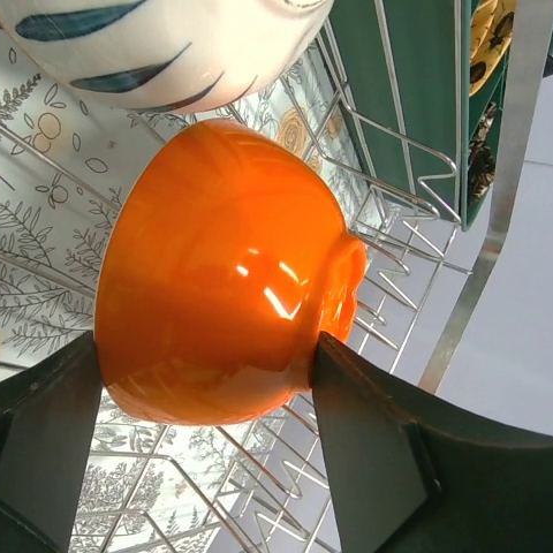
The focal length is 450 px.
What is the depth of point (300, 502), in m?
0.439
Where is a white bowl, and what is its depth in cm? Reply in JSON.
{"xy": [181, 57], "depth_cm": 9.6}
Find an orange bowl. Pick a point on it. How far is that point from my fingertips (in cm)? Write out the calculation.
Where the fingertips would meet: pixel (207, 339), depth ≈ 14.9 cm
Orange bowl: pixel (232, 262), depth ≈ 11.4 cm
Ahead = object depth − fingertip depth = 11.4 − 14.9 = -3.5 cm
Right of the fingertips ≈ 0.7 cm
Down from the fingertips ≈ -2.4 cm
Straight-line distance = √(ahead² + right² + down²) = √((-3.5)² + 0.7² + (-2.4)²) = 4.3 cm
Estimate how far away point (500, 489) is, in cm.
5.1
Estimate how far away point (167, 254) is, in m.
0.113
